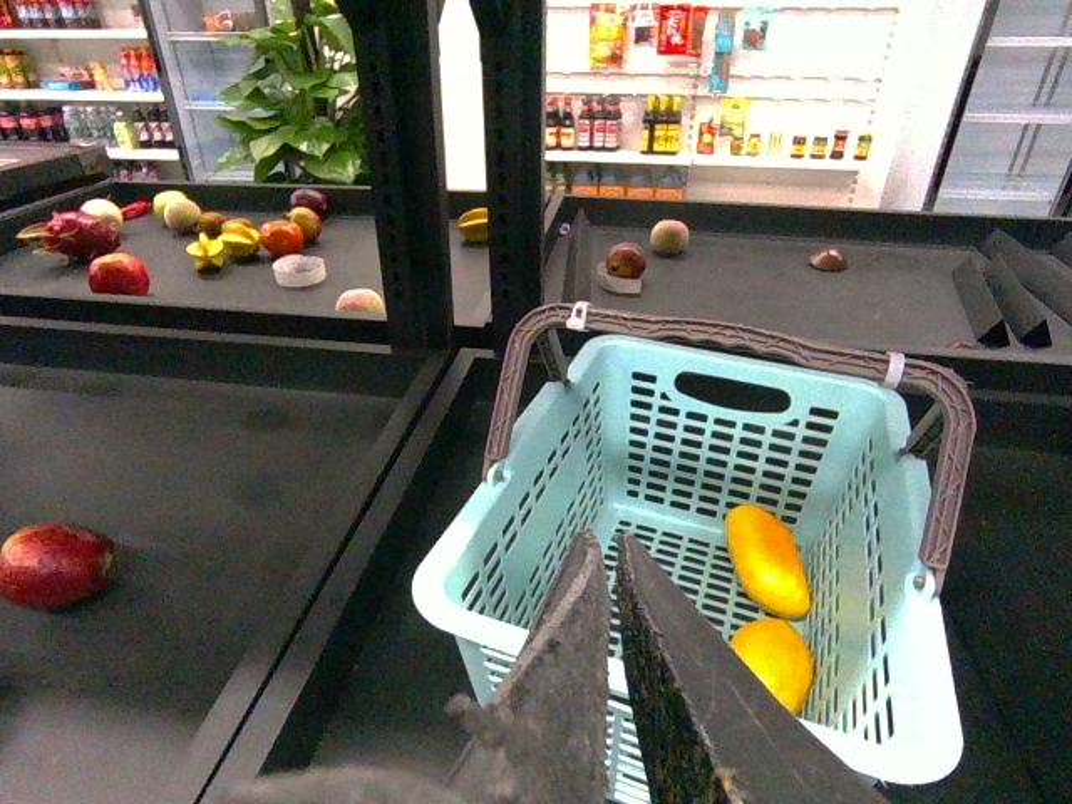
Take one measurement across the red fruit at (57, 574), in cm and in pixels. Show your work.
Actual span ≈ 7.7 cm
Edges: (57, 523), (57, 610)
Span in pixels = 610 - 523 = 87 px
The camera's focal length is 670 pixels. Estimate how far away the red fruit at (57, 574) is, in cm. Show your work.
Distance = focal length · actual span / span in pixels = 670 · 7.7 / 87 = 59.3 cm
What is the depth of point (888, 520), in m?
0.453
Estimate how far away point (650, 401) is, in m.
0.651
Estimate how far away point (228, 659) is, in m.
0.548
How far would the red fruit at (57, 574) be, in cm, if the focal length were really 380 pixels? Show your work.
Distance = focal length · actual span / span in pixels = 380 · 7.7 / 87 = 33.6 cm
